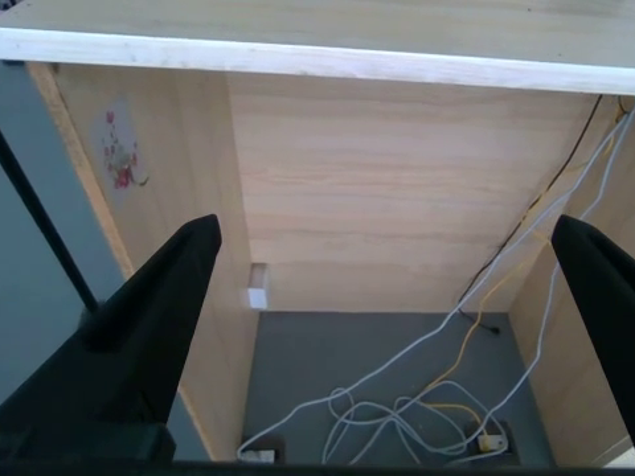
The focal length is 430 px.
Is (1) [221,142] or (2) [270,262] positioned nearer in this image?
(1) [221,142]

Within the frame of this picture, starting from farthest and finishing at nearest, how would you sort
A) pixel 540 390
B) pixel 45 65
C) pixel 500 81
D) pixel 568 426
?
pixel 540 390, pixel 568 426, pixel 45 65, pixel 500 81

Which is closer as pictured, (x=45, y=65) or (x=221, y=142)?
(x=45, y=65)

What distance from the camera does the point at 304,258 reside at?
1113mm

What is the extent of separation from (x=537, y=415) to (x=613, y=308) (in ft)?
3.843

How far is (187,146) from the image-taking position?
22.33 inches

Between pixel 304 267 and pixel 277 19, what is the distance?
885 millimetres

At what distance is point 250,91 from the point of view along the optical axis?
0.808 metres

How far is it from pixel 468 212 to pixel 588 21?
0.708m

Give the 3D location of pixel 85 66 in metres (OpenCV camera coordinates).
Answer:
(-0.158, -0.118, 0.327)

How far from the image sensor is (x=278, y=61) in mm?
252

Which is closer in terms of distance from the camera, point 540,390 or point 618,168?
point 618,168

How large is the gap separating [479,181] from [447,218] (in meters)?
0.118

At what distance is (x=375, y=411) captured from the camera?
1.083 meters

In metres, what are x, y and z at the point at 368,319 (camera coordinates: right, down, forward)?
(0.147, 0.231, 1.245)

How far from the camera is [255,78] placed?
0.792 metres

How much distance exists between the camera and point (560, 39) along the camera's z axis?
11.01 inches

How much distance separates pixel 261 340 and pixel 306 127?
0.609 metres

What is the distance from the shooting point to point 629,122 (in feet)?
2.563

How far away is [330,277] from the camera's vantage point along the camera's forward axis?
1.164 m

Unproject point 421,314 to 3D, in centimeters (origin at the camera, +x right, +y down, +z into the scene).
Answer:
(30.1, 22.0, 125.6)

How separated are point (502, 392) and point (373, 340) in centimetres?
35.6

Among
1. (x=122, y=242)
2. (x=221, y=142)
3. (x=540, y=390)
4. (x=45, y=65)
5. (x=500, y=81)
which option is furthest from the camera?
(x=540, y=390)
